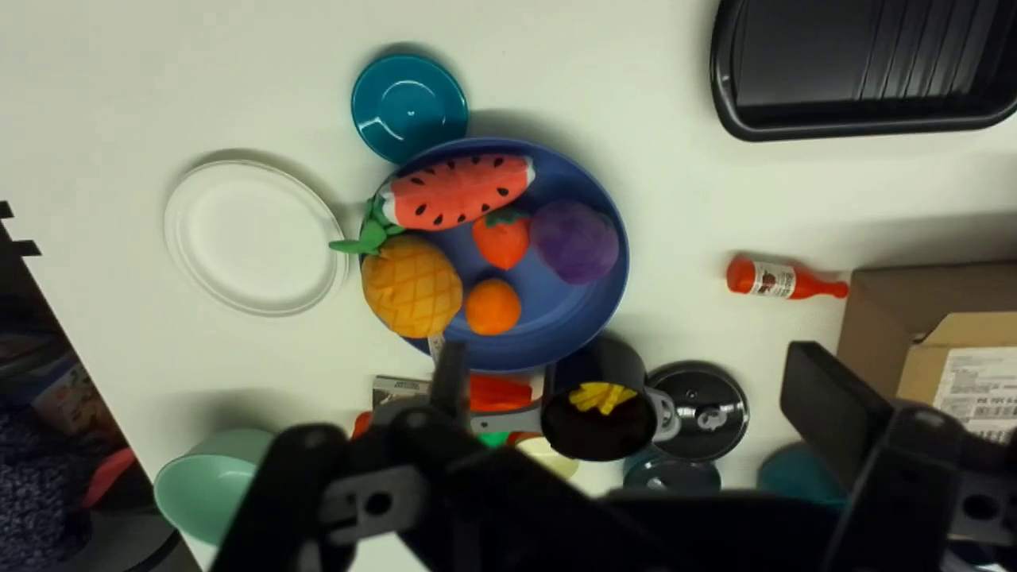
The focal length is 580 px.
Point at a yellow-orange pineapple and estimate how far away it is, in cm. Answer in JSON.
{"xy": [411, 279], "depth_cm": 50.1}
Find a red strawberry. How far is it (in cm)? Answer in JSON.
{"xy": [499, 229], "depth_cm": 50.3}
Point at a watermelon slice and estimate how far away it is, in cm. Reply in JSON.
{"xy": [446, 193], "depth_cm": 47.3}
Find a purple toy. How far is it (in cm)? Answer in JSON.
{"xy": [574, 235], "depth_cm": 48.2}
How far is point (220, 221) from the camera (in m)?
0.568
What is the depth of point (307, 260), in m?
0.587
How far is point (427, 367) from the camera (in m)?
0.655
